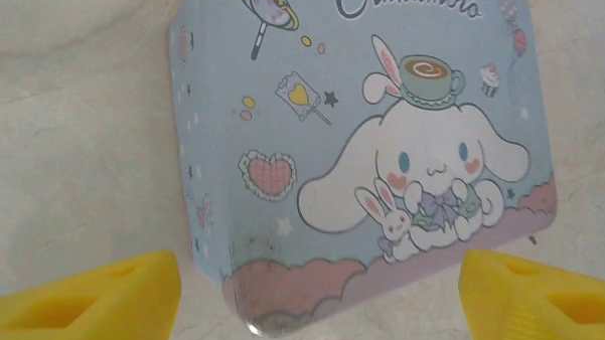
- how far should the hand go to the side and up or down to be in front of the box seen at (362, 132)
I need it in cm.
- Right 1.6 centimeters, up 0.5 centimeters.
- I need the approach-axis distance from the fingertips to the box seen at (362, 132). I need it in cm.
- 6.1 centimeters.
